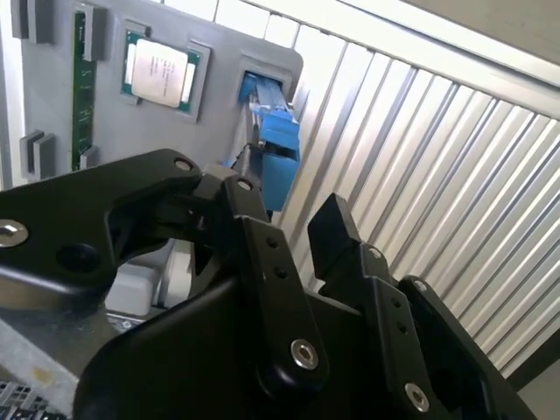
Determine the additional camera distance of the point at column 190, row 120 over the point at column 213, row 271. 19.3 centimetres
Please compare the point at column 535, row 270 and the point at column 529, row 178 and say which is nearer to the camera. the point at column 529, row 178
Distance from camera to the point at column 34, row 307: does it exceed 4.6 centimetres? yes
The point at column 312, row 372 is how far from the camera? 6.3 centimetres
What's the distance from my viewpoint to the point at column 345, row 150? 32.0 centimetres
